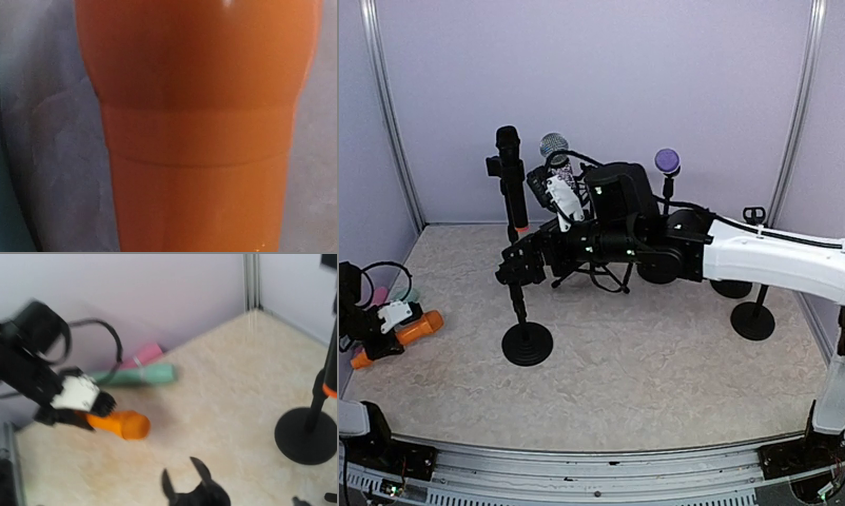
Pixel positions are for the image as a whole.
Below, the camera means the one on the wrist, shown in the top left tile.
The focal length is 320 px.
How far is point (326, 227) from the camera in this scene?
103 mm

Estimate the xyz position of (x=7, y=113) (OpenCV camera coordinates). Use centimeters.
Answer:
(-8.5, -0.7, 15.4)

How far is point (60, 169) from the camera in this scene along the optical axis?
0.145 meters

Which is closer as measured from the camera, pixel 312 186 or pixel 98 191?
pixel 312 186

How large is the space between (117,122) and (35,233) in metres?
0.141

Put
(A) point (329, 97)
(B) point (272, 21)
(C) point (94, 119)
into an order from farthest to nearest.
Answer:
1. (C) point (94, 119)
2. (A) point (329, 97)
3. (B) point (272, 21)

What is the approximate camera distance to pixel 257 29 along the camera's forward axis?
0.044 m

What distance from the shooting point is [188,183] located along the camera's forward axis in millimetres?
50

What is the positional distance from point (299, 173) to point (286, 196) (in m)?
0.010

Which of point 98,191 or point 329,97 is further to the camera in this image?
point 98,191

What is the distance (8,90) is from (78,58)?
5.0 centimetres

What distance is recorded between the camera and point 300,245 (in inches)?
4.24

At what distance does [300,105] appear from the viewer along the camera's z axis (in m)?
0.101

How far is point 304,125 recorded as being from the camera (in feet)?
0.332

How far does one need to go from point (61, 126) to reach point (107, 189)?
0.036m

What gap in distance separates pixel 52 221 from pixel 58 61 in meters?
0.081

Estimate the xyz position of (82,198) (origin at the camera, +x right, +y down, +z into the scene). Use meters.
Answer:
(-0.040, 0.033, 0.143)

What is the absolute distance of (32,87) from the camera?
0.144 meters

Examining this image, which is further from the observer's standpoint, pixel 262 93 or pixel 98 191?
pixel 98 191

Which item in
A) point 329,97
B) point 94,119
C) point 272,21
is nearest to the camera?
point 272,21

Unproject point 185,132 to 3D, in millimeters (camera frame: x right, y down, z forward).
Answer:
(3, 1, 48)

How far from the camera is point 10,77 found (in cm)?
14.9
